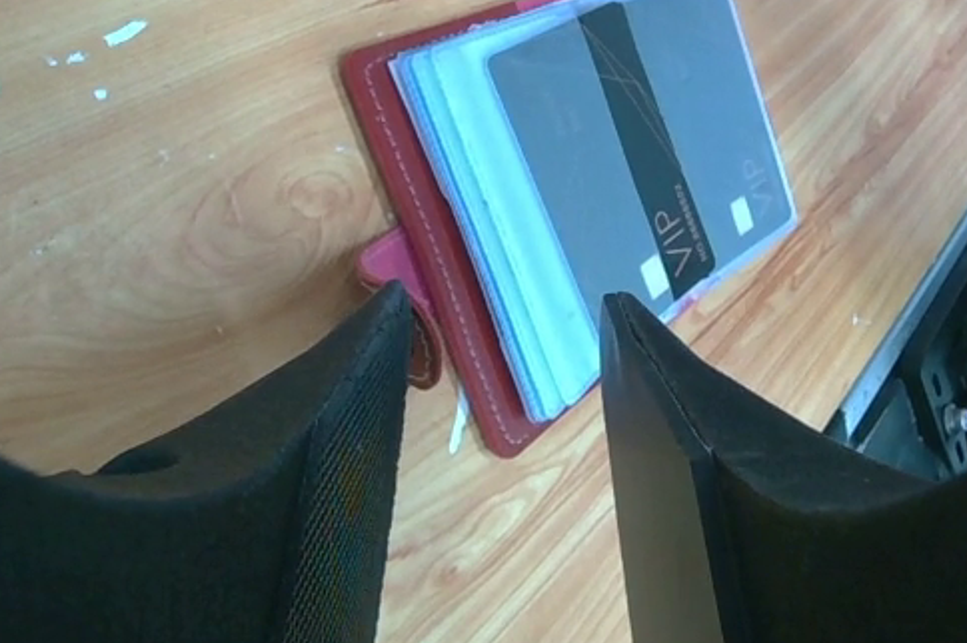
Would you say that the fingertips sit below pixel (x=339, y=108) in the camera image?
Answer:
Yes.
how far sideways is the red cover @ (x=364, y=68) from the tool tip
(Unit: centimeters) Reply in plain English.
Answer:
The lateral shift required before the jaws line up with the red cover @ (x=364, y=68) is 3.4 centimeters left.
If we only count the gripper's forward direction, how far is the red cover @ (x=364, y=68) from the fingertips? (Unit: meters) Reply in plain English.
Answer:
Along the gripper's pointing direction, the red cover @ (x=364, y=68) lies ahead of the fingertips by 0.065 meters.
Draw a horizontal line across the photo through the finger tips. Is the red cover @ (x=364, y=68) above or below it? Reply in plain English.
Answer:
The red cover @ (x=364, y=68) appears above the finger tips in the photo.
